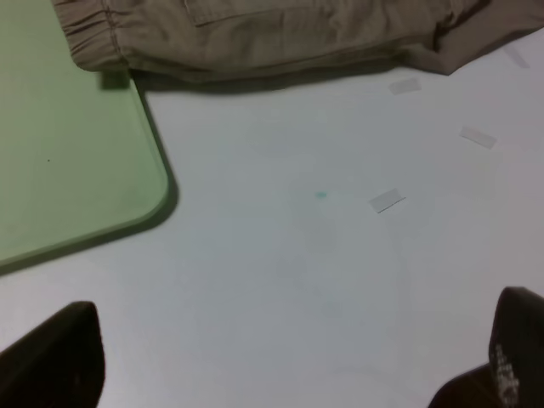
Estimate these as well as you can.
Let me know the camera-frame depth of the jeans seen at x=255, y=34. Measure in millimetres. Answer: It's about 450 millimetres away.
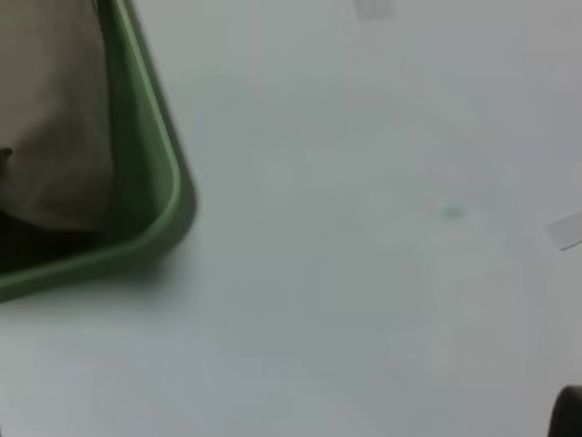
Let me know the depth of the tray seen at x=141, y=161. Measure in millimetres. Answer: It's about 420 millimetres away.
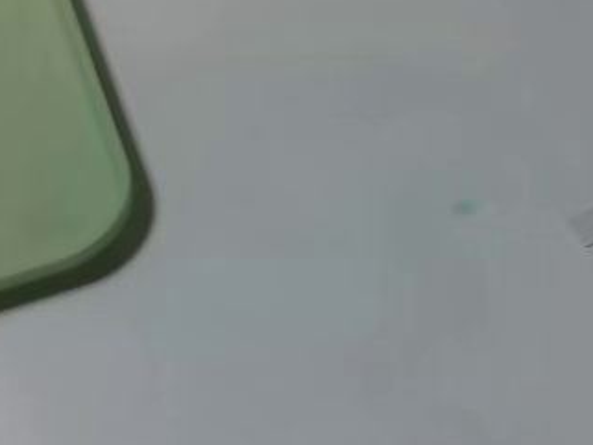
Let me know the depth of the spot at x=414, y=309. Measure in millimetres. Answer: It's about 388 millimetres away.
